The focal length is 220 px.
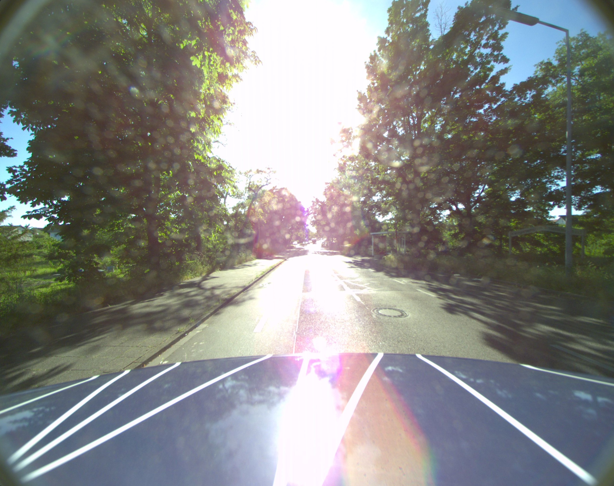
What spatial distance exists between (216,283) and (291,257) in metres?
17.1

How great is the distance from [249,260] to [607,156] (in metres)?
20.2

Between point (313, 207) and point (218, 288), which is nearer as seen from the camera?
point (218, 288)

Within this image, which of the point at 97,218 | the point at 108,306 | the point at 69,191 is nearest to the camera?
the point at 108,306

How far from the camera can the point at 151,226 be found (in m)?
9.16

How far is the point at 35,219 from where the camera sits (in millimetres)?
6686

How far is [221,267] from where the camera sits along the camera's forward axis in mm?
12750

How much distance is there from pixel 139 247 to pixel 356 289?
9989 mm

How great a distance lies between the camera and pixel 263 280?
33.3 ft

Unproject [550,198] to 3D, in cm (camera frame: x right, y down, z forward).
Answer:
(1237, -237, 1100)

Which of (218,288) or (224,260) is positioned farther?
(224,260)

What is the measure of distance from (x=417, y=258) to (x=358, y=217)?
1469 cm

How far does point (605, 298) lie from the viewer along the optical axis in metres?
5.11

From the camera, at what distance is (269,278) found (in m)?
10.6

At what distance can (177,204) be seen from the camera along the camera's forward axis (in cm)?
1131

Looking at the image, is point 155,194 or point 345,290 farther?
point 155,194

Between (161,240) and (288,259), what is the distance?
13.5m

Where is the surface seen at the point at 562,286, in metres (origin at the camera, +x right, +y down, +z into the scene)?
(7.10, 1.14, 6.02)

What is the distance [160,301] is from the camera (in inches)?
243

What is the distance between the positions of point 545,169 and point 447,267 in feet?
33.3

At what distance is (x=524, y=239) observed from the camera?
18882 mm

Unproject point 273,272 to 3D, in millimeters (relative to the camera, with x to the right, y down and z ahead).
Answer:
(-2098, 1609, 12809)

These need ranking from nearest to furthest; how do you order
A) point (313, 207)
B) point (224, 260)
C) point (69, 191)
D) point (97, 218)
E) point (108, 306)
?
1. point (108, 306)
2. point (97, 218)
3. point (69, 191)
4. point (224, 260)
5. point (313, 207)
